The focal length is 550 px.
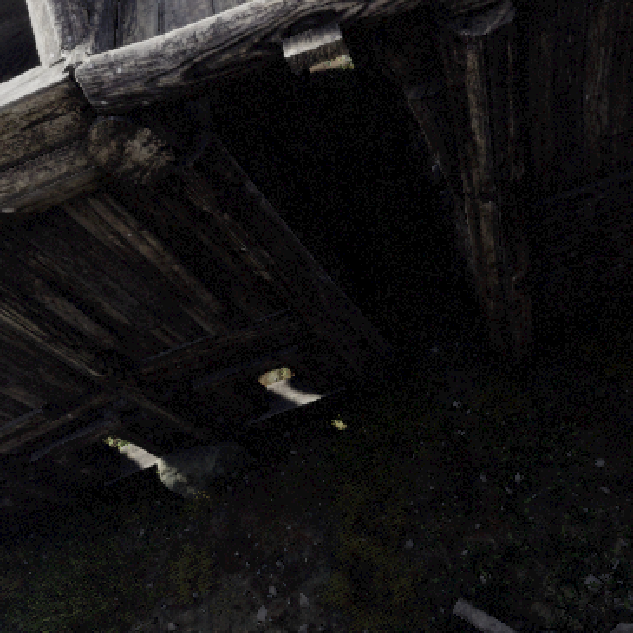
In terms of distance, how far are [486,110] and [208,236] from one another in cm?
261

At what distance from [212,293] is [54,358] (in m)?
2.01

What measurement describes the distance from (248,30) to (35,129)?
1721 millimetres

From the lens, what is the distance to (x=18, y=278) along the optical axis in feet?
17.1

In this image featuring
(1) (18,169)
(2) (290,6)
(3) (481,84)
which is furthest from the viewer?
(1) (18,169)

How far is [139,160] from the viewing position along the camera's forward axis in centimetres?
433

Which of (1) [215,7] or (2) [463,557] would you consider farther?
(2) [463,557]

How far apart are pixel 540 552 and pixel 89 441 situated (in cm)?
553

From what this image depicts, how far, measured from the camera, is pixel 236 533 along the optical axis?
702 cm

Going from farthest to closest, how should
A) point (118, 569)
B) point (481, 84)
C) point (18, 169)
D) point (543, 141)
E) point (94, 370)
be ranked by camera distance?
point (118, 569) → point (94, 370) → point (543, 141) → point (18, 169) → point (481, 84)

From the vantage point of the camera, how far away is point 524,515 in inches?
233

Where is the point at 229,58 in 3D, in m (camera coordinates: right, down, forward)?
(-0.58, -1.76, 3.89)

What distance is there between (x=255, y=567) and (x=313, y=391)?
7.44ft

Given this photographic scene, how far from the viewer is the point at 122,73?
391 centimetres

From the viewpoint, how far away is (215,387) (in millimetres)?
6729

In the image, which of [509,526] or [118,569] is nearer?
[509,526]

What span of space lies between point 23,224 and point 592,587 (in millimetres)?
6196

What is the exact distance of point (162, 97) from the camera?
403cm

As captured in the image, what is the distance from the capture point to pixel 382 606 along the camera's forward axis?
5882 mm

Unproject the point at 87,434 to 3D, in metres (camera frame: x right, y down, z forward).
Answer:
(-2.84, 1.49, 7.10)

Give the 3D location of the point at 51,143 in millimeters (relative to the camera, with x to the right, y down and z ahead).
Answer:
(-1955, -1280, 4285)

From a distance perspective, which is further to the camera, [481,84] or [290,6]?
[481,84]

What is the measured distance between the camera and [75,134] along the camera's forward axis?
13.9 ft
